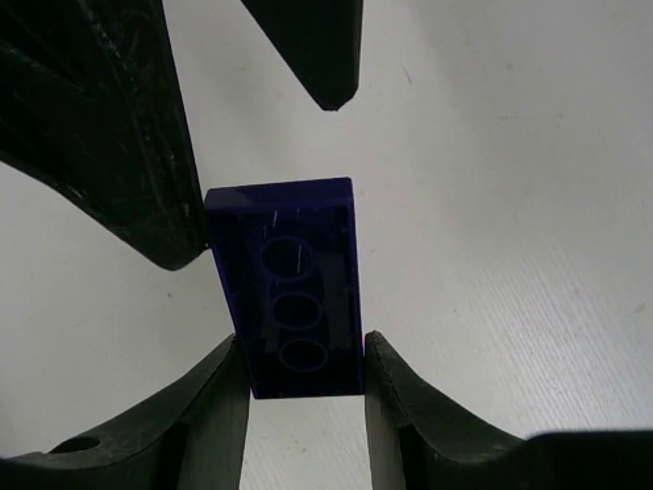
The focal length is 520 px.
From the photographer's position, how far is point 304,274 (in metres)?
0.11

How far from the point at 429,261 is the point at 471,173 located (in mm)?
62

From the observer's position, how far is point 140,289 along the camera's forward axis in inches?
14.01

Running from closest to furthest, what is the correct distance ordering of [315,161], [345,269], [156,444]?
[156,444] < [345,269] < [315,161]

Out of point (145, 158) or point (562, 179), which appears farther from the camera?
point (562, 179)

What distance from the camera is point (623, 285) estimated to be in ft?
1.02

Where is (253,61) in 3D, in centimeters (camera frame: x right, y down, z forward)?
(-5.0, -12.5, 36.2)

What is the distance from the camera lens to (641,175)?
317 mm

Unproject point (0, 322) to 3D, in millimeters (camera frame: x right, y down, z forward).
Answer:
(-235, 55, 369)

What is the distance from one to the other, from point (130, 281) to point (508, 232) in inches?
9.95

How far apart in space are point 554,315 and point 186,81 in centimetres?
28.9

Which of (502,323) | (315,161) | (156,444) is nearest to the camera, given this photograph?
(156,444)

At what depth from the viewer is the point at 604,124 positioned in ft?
1.06

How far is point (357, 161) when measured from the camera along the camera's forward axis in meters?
0.34

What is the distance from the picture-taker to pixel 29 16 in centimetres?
7.5

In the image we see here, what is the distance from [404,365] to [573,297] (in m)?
0.24

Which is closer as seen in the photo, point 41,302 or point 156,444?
point 156,444

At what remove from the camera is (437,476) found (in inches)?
2.04

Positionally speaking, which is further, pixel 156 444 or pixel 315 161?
pixel 315 161

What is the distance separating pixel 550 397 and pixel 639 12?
24.4cm

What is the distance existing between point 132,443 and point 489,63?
33.0 cm

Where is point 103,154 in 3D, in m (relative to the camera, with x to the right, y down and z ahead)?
(-0.038, -0.015, 0.089)

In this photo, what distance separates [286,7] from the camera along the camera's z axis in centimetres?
15.3
